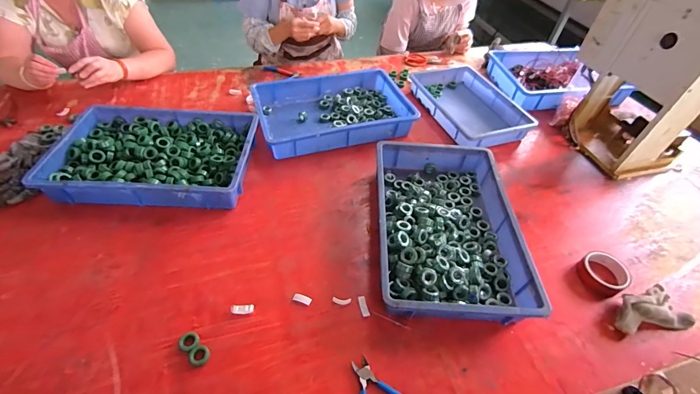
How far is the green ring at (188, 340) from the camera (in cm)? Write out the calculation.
Edges: (178, 342), (200, 342)
True size ≈ 3.7 cm
Size in the image = 200 - 178 = 22 px
Focal length ≈ 330 px
Distance = focal length * true size / size in the image = 330 * 3.7 / 22 = 55.5 cm
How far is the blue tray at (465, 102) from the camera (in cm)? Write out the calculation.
Edges: (423, 70), (510, 141)
True size ≈ 37.5 cm
Size in the image = sqrt((510 - 423)^2 + (141 - 70)^2) = 112 px
Distance = focal length * true size / size in the image = 330 * 37.5 / 112 = 110.5 cm
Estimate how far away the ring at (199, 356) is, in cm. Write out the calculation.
Edges: (199, 344), (199, 367)
True size ≈ 3.7 cm
Size in the image = 367 - 344 = 23 px
Distance = focal length * true size / size in the image = 330 * 3.7 / 23 = 53.1 cm
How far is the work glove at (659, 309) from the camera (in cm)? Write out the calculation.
Edges: (613, 325), (695, 318)
True size ≈ 15.7 cm
Size in the image = sqrt((695 - 613)^2 + (325 - 318)^2) = 82 px
Distance = focal length * true size / size in the image = 330 * 15.7 / 82 = 63.2 cm
